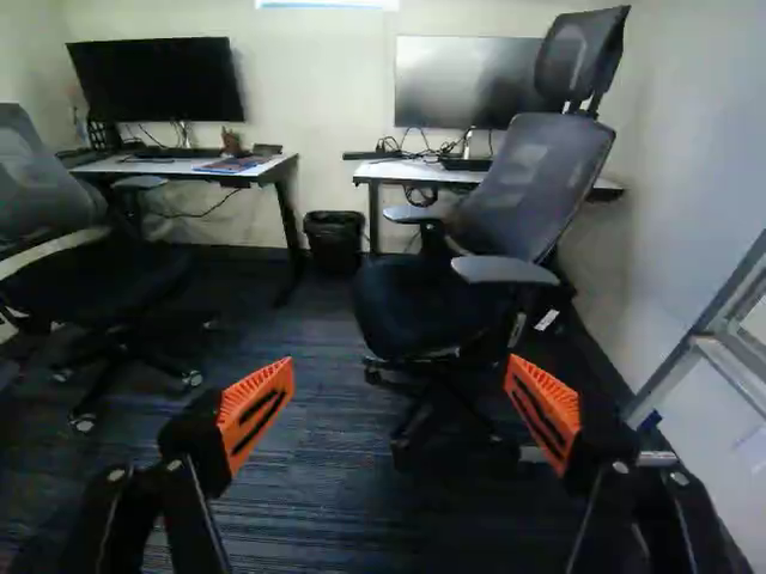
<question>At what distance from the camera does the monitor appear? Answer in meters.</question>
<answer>1.39 m</answer>
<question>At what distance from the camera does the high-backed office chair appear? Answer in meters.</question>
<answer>0.78 m</answer>
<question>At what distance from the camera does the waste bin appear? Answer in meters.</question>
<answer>1.80 m</answer>
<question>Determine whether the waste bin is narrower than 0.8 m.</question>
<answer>Yes</answer>
